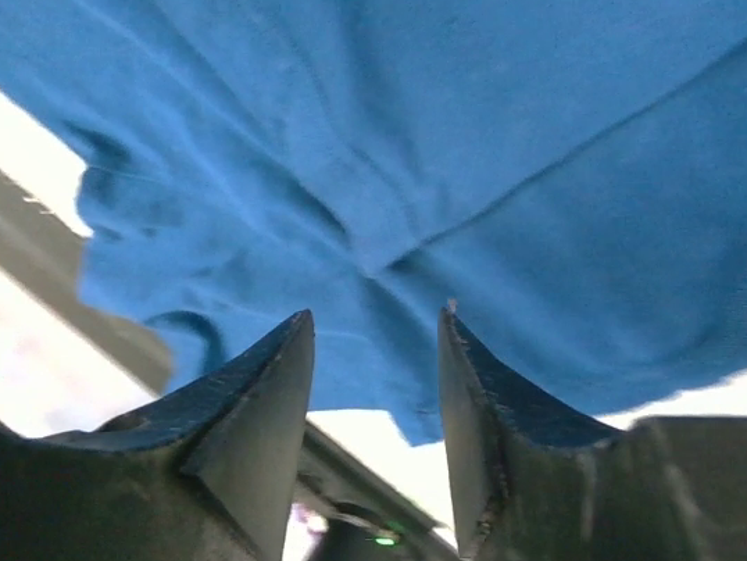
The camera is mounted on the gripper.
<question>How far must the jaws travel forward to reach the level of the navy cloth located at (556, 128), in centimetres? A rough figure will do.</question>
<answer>4cm</answer>
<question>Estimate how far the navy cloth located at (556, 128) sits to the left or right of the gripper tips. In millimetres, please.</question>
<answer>49mm to the right</answer>
